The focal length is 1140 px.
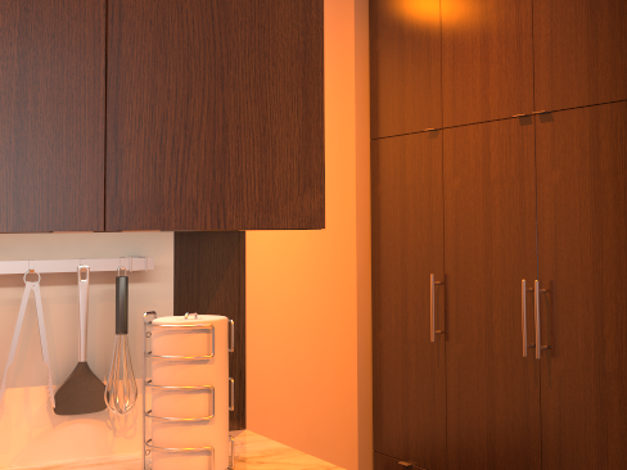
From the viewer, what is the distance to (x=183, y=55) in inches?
85.4

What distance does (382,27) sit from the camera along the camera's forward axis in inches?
186

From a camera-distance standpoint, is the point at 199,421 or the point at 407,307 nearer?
the point at 199,421

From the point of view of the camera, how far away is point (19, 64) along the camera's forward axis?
2043 mm

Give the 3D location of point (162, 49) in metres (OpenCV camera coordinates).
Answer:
(-0.28, -0.35, 2.15)

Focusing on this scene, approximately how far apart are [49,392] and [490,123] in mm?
2138

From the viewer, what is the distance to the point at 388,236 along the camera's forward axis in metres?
4.69

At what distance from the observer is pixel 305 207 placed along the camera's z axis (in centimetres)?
228

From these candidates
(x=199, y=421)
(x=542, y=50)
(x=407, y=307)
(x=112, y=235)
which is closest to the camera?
(x=199, y=421)

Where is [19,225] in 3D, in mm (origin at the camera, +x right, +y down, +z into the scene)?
(-511, -19, 2046)

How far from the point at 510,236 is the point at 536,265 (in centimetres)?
17

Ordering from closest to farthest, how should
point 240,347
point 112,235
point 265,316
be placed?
1. point 112,235
2. point 240,347
3. point 265,316

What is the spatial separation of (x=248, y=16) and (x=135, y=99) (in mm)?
284

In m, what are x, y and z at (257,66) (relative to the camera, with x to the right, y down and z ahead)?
(-0.11, -0.33, 2.23)

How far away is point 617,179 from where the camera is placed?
11.1 feet

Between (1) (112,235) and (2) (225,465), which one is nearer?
(2) (225,465)

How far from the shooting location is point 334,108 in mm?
5007

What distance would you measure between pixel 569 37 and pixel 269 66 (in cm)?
164

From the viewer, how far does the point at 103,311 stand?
7.94 ft

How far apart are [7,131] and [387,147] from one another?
2.79 meters

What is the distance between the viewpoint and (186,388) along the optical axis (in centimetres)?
214

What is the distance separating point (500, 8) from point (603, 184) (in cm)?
84

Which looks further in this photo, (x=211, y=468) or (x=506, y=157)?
(x=506, y=157)
